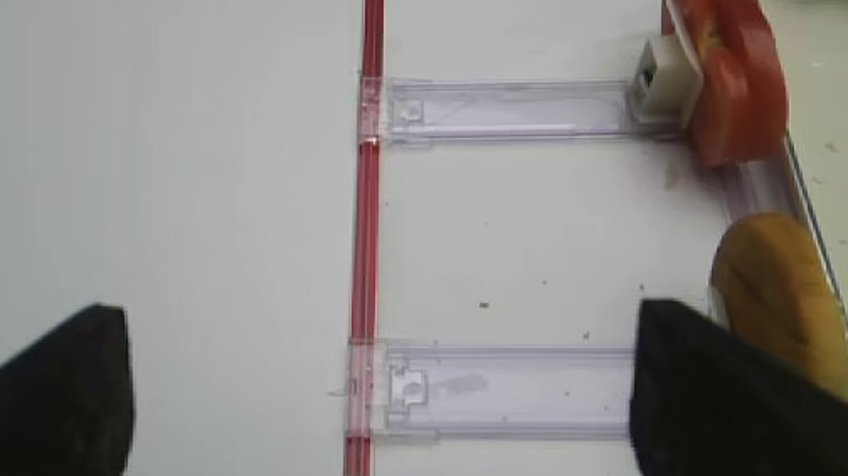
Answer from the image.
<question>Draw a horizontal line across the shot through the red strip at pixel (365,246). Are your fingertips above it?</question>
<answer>no</answer>
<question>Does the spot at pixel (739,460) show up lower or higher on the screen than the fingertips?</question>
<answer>lower</answer>
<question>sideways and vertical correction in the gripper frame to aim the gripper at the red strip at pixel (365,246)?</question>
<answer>left by 0.004m, down by 0.097m</answer>
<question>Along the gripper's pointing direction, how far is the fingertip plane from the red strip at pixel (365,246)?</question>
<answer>0.228m</answer>
